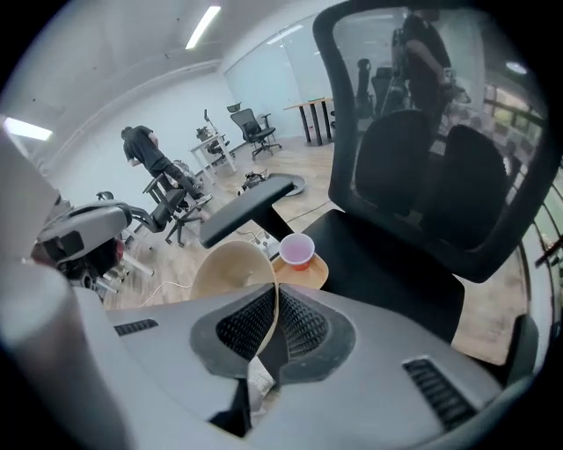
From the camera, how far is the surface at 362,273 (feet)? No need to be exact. 1
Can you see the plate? Yes
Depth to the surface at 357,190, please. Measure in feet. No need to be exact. 1
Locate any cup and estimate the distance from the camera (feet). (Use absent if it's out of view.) 297,250, 1 foot
